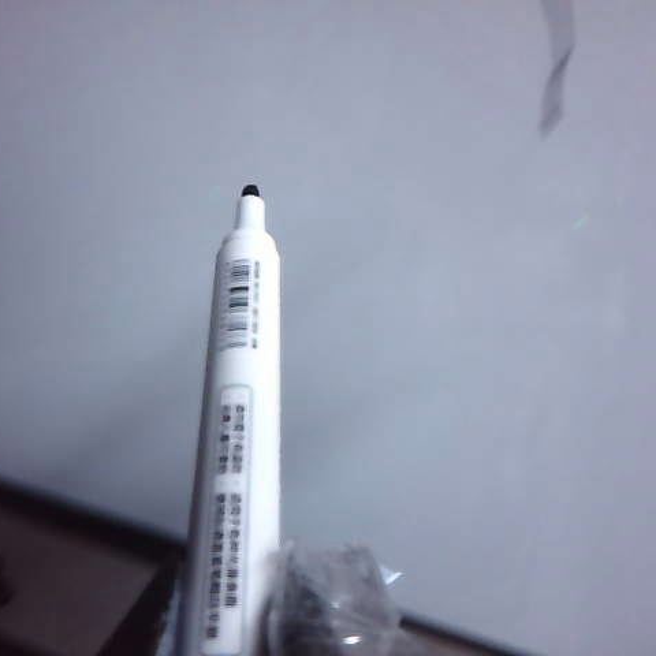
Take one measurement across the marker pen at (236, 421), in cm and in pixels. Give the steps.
True size: about 1.3 cm
Edge pixels: (201, 418), (278, 426)
Apparent size = sqrt((278 - 201)^2 + (426 - 418)^2) = 77 px
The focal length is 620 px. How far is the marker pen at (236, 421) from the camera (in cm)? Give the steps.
Distance from the camera = focal length * true size / apparent size = 620 * 1.3 / 77 = 10.5 cm
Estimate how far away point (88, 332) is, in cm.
54.7
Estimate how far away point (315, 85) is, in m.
0.37
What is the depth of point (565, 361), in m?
0.38
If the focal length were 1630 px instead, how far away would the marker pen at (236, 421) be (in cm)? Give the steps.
Distance from the camera = focal length * true size / apparent size = 1630 * 1.3 / 77 = 27.5 cm
